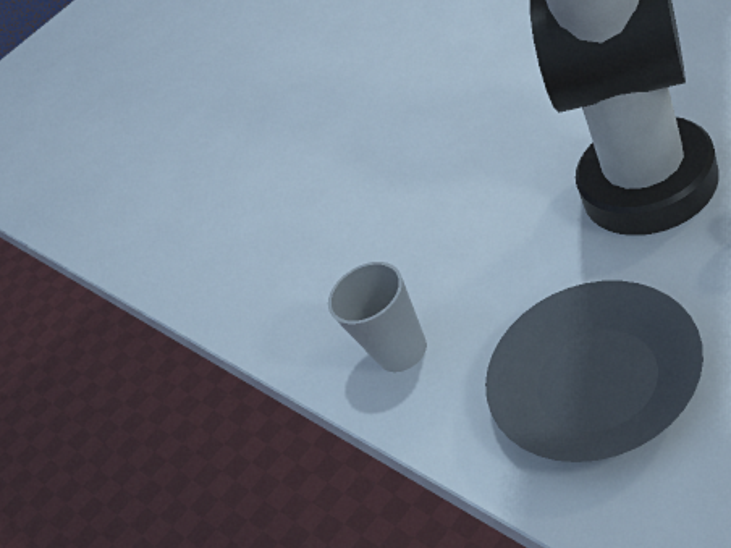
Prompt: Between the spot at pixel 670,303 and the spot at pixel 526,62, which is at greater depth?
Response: The spot at pixel 526,62

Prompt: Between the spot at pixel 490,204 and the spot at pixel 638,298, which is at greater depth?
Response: The spot at pixel 490,204

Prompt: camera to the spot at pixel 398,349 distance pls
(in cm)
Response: 81.8 cm

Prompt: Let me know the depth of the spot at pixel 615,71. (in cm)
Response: 72.5 cm

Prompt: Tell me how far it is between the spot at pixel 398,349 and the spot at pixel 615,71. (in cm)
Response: 28.3 cm

